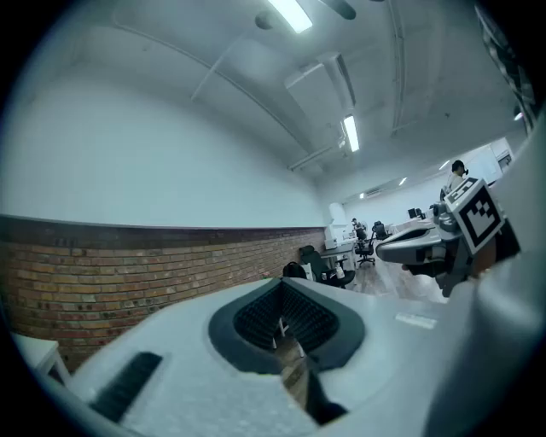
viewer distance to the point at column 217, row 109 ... 143.3 centimetres
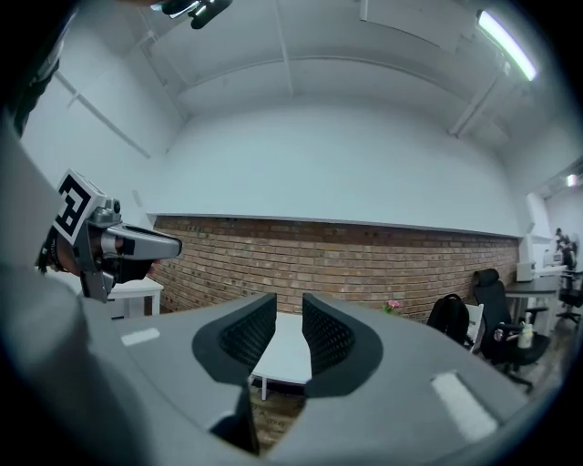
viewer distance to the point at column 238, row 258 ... 104.8 centimetres
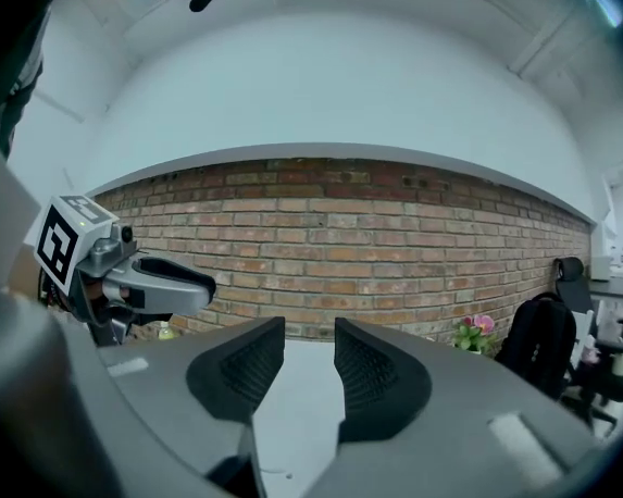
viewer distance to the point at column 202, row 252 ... 61.6 centimetres
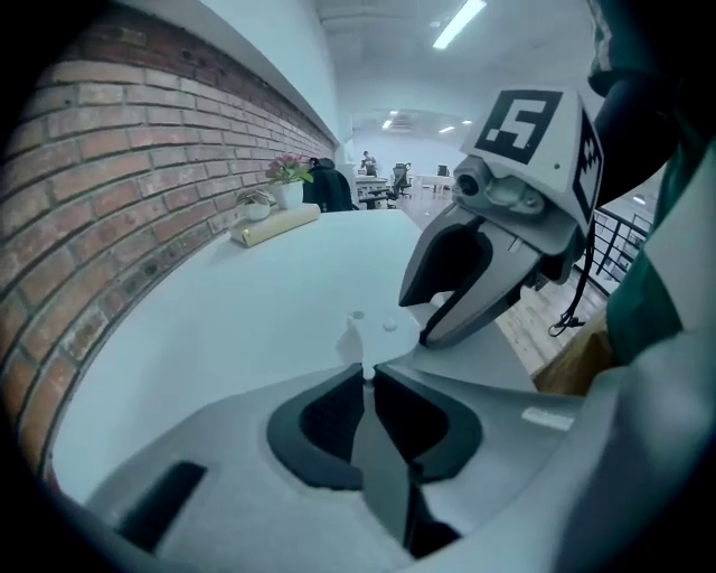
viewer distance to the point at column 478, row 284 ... 9.8 centimetres
